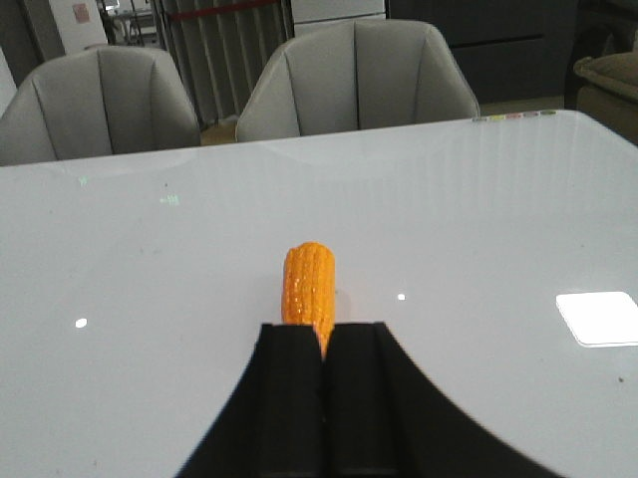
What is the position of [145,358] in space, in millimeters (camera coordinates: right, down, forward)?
(-139, 106, 402)

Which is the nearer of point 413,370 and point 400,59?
point 413,370

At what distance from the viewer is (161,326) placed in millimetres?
437

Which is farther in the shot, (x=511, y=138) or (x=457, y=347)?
(x=511, y=138)

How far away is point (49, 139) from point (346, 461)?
1286 mm

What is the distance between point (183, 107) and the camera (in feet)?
3.588

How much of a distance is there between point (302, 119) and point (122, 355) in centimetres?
72.3

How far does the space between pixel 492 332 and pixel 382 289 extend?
10.4 cm

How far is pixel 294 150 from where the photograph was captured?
0.842 metres

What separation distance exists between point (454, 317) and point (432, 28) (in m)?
0.769

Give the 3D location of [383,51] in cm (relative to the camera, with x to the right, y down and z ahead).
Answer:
(13.7, -35.8, 100.1)

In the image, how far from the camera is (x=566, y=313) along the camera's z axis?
39.4 centimetres

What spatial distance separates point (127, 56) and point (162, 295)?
86.9 centimetres

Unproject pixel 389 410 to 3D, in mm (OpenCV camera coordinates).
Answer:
(13, 32, 86)

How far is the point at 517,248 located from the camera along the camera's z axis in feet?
1.594

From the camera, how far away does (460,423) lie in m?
0.079

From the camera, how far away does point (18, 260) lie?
0.588 m

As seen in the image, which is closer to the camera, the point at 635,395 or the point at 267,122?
the point at 635,395

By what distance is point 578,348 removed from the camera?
359 mm

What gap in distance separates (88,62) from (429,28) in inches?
31.08

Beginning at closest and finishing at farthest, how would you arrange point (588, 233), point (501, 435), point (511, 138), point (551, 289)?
point (501, 435)
point (551, 289)
point (588, 233)
point (511, 138)

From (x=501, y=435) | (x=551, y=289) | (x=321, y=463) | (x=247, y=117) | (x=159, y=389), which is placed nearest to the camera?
(x=321, y=463)

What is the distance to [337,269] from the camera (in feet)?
1.608
